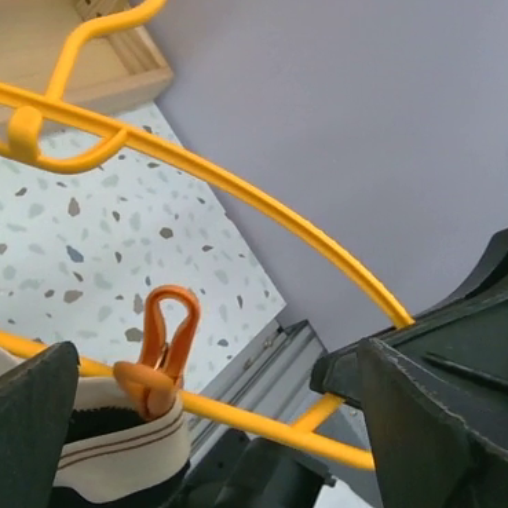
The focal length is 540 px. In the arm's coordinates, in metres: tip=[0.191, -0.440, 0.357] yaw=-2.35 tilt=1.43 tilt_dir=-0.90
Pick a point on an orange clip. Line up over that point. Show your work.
Orange clip: at (149, 382)
Going straight down, the gripper lands at: (157, 380)
Error right in the picture ≈ -0.002 m
Error up in the picture ≈ -0.001 m
Picture right, in the arm's axes = (cos(yaw), sin(yaw)) = (cos(-2.35), sin(-2.35)) = (-0.703, -0.711)
Picture up, in the arm's axes = (-sin(yaw), cos(yaw)) = (0.711, -0.703)
Move = error right · picture right + error up · picture up = -0.002 · (-0.703, -0.711) + (-0.001) · (0.711, -0.703) = (0.001, 0.002) m
Goal = tip + move = (0.191, -0.440) + (0.001, 0.002) = (0.192, -0.438) m
Length of the move = √(0.001² + 0.002²) = 0.002 m
Already lined up (within 0.02 m)? 0.002 < 0.02, so yes
